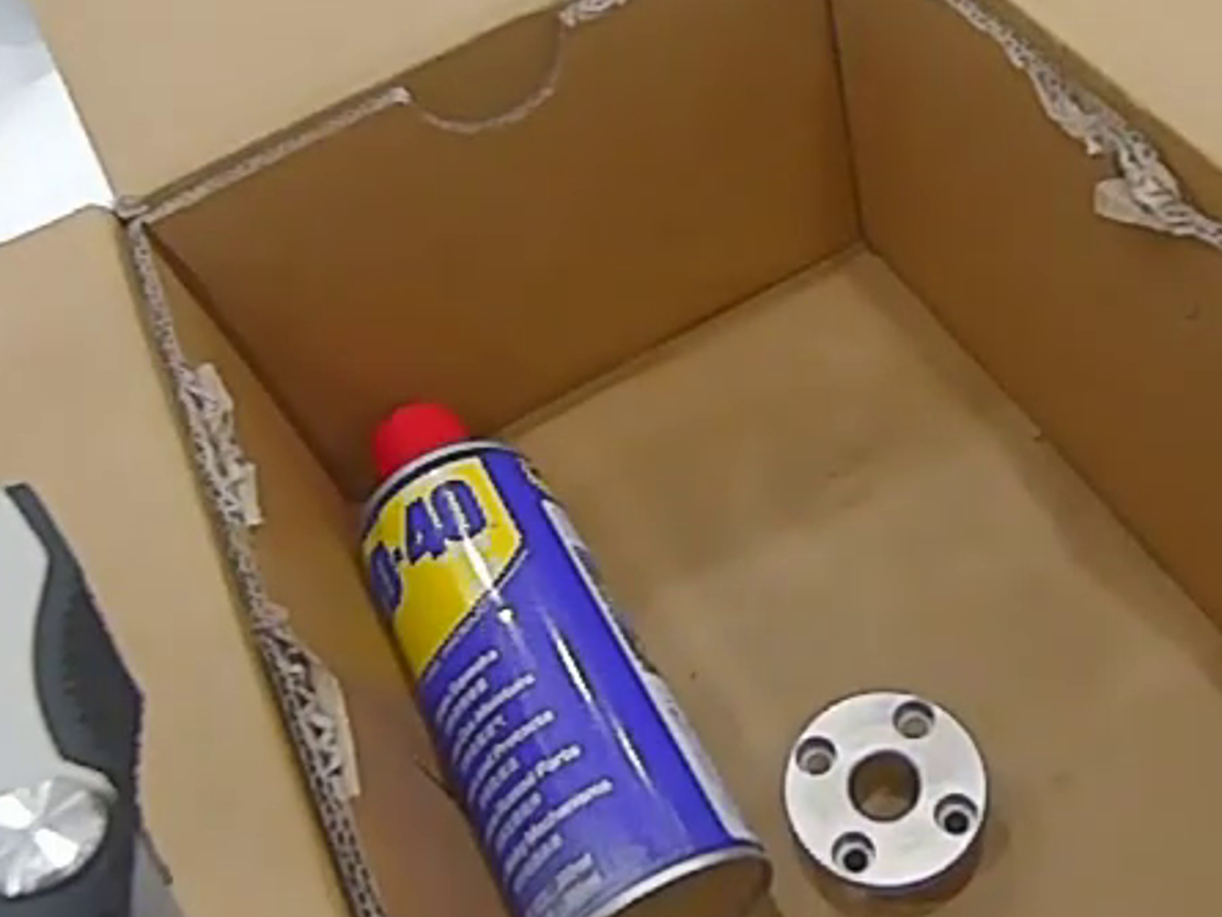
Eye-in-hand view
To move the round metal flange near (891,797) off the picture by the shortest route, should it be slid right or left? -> right
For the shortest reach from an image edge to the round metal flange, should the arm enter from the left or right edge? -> right
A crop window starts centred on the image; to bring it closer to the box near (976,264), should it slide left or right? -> right
